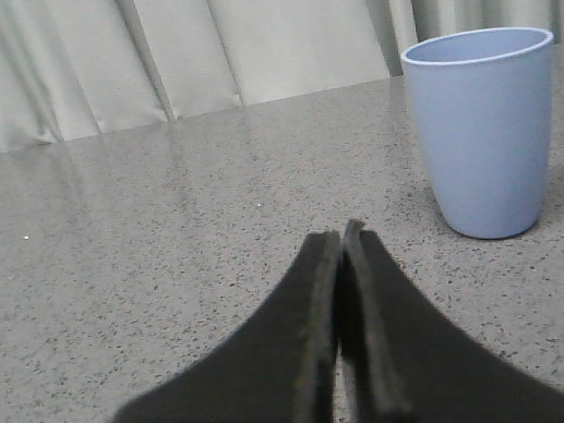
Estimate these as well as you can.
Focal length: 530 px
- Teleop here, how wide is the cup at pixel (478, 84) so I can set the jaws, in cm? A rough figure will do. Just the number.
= 7
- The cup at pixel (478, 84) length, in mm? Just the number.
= 120
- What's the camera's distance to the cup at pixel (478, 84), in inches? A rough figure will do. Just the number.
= 10
